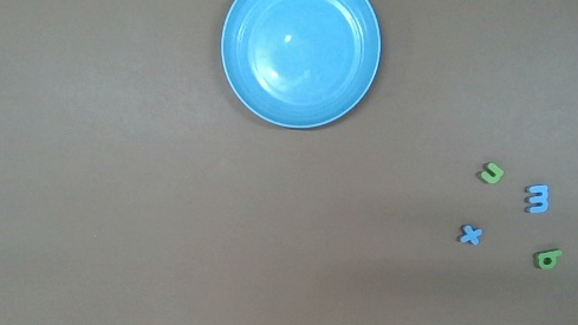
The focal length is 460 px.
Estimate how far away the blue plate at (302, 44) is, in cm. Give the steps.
True size ≈ 20.1 cm
Opposite edges: (220, 45), (381, 45)
Size in pixels = 381 - 220 = 161 px
Distance = focal length × true size / size in pixels = 460 × 20.1 / 161 = 57.4 cm
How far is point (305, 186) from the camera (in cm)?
62.4
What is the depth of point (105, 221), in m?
0.642
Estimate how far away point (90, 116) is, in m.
0.619
